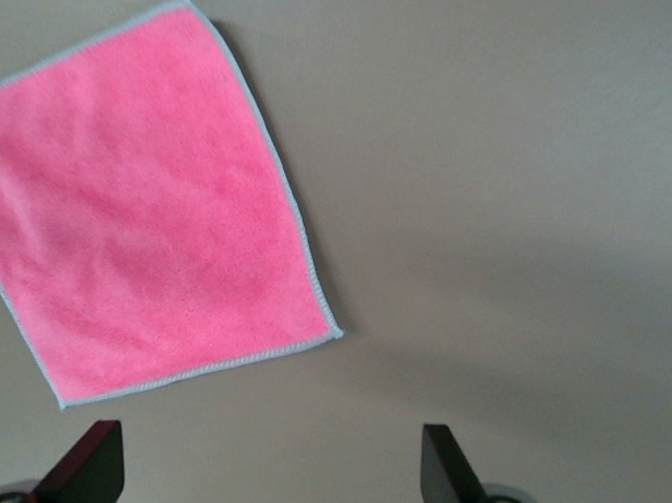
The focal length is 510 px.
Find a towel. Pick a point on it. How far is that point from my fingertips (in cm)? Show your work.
Where the fingertips would meet: pixel (277, 433), depth: about 16.4 cm
Towel: pixel (113, 181), depth: about 34.7 cm
Forward = object depth - fingertip depth = 34.7 - 16.4 = 18.3 cm
Right of the fingertips: about -12.4 cm
Down from the fingertips: about -10.6 cm
Straight-line distance = sqrt(forward^2 + right^2 + down^2) = sqrt(18.3^2 + (-12.4)^2 + (-10.6)^2) = 24.5 cm
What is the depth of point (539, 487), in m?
0.371
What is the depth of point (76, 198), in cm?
35.3
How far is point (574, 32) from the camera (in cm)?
29.1
